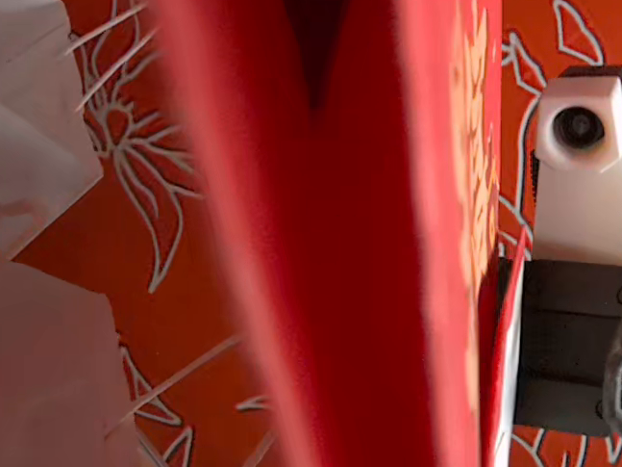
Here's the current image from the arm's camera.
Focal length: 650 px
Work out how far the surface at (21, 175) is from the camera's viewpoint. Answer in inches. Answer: 16.9 in.
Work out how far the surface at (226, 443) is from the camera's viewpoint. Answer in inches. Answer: 32.5 in.
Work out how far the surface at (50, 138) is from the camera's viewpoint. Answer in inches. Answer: 16.7 in.
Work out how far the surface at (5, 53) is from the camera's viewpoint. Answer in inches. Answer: 22.1 in.
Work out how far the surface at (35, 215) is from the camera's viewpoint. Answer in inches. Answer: 17.4 in.
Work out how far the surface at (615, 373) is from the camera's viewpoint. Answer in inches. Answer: 9.0 in.
